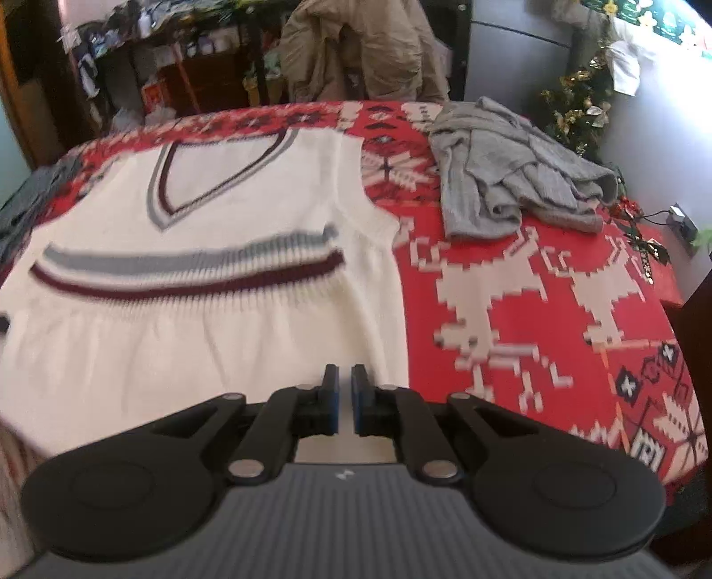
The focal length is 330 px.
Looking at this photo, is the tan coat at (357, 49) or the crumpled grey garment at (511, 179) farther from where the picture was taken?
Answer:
The tan coat is the more distant one.
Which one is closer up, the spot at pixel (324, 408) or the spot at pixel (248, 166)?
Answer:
That's the spot at pixel (324, 408).
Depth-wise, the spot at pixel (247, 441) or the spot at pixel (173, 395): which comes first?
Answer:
That's the spot at pixel (247, 441).
